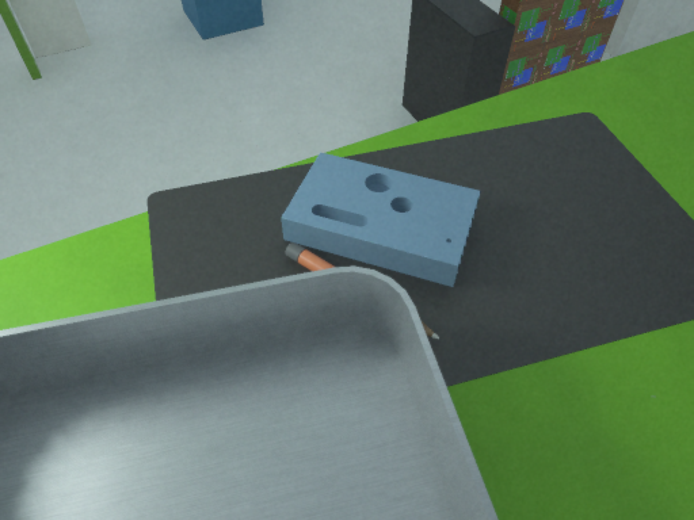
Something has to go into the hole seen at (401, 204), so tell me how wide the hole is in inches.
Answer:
0.7 inches
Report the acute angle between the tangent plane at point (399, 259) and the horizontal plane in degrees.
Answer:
90 degrees
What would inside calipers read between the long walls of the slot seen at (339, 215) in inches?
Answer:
0.5 inches
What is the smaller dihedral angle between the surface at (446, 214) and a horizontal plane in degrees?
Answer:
0 degrees
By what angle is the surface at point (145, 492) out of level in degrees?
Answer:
0 degrees
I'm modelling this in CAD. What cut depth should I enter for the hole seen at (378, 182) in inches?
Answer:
0.5 inches
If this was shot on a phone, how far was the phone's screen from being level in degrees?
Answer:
39 degrees
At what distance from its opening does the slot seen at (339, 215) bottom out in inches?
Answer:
0.6 inches
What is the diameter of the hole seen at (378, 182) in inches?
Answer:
0.9 inches
